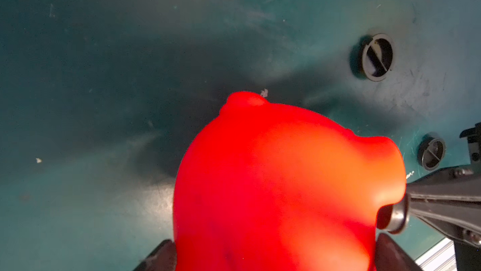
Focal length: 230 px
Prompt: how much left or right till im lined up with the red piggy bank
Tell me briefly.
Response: It comes to 4 millimetres right.

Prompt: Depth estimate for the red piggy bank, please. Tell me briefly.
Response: 87 millimetres from the camera.

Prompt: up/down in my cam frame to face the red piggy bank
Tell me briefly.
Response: Needs to go up.

